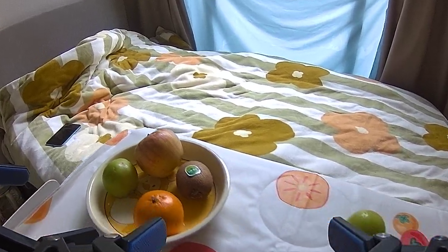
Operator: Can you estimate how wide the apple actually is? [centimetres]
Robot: 6.7 cm
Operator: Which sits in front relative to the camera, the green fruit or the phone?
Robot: the green fruit
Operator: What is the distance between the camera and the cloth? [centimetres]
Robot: 32.7 cm
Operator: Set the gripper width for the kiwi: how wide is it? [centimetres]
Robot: 4.9 cm
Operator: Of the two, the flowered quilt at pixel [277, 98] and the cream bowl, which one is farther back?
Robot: the flowered quilt
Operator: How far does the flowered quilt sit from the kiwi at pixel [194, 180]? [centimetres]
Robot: 73.8 cm
